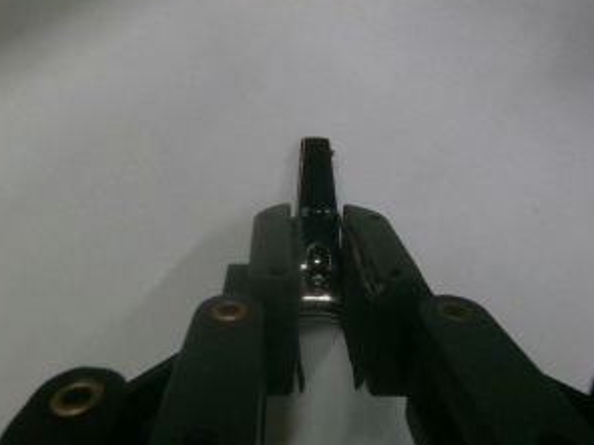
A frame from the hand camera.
Question: How far off is pixel <279, 153> from whoever took this picture?
(a) 5 cm (b) 21 cm (c) 8 cm (d) 13 cm
Answer: (d) 13 cm

Question: Is it pixel <374, 207> or pixel <568, 59> that's farther from the camera?
(a) pixel <568, 59> (b) pixel <374, 207>
Answer: (a) pixel <568, 59>

Question: What is the true 3D distance from pixel <141, 265> to pixel <568, 59>?
(a) 10 cm (b) 57 cm (c) 17 cm (d) 32 cm
Answer: (c) 17 cm

Question: How far is pixel <109, 159> from me, looking through this camera?
(a) 26 cm (b) 6 cm (c) 54 cm (d) 12 cm
Answer: (d) 12 cm

Question: need distance pixel <374, 207> to pixel <279, 153>
Round it.
Answer: 3 cm.

Question: Is it the case that pixel <544, 151> is closer to the camera than pixel <141, 265>?
(a) No (b) Yes
Answer: (a) No

